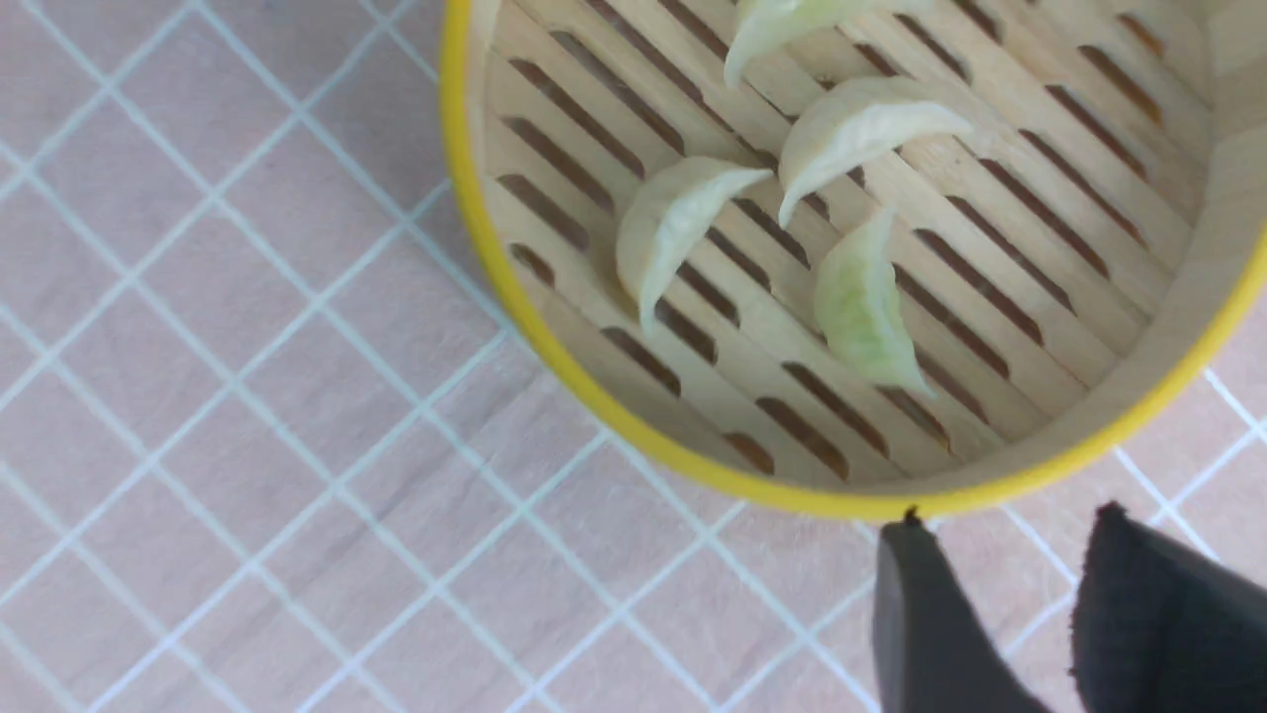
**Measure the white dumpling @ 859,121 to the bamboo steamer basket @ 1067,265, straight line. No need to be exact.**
~7 centimetres.

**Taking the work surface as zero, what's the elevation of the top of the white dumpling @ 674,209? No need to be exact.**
~4 centimetres.

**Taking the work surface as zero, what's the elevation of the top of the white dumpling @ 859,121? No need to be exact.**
~3 centimetres.

